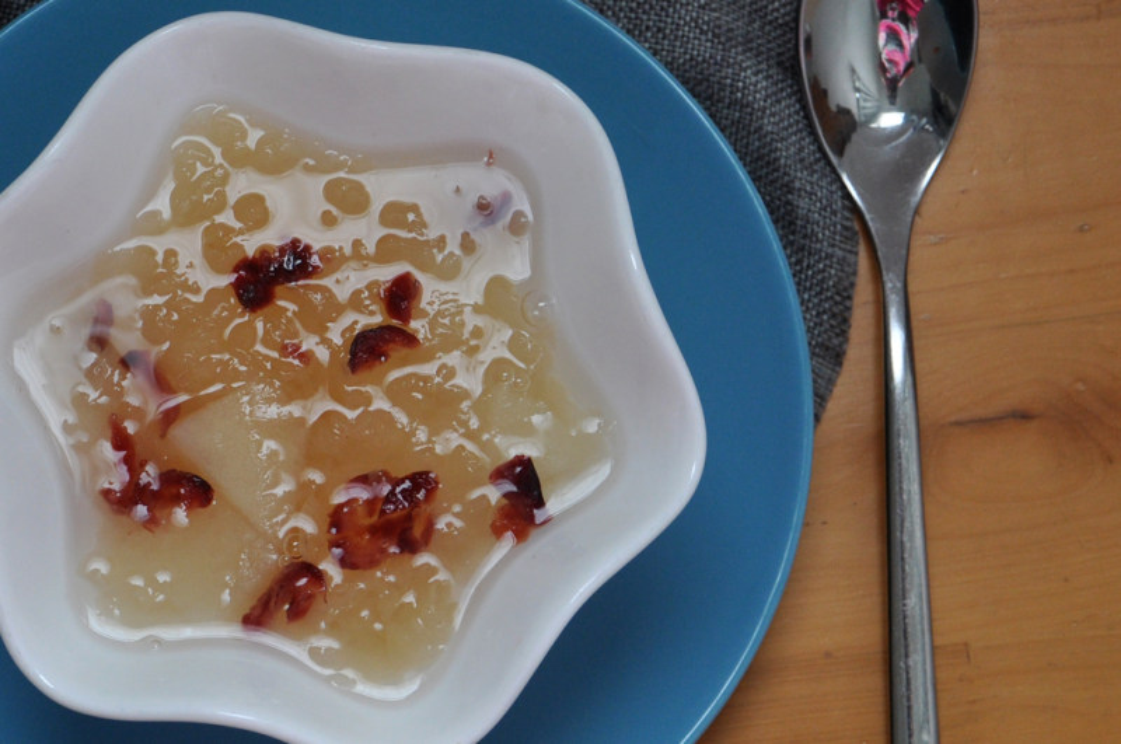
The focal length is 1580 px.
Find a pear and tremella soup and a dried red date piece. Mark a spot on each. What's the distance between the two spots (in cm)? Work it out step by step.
Pear and tremella soup: at (310, 400), depth ≈ 31.2 cm
Dried red date piece: at (150, 484), depth ≈ 30.7 cm
Difference in the image plane ≈ 3.4 cm
Depth difference = 31.2 − 30.7 = 0.5 cm
Total distance = √(difference in the image plane² + depth difference²) = √(3.4² + 0.5²) = 3.4 cm
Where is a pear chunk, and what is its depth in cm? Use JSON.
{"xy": [248, 453], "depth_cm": 30.8}
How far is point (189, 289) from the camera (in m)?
0.311
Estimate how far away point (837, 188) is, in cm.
35.1
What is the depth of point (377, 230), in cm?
31.6
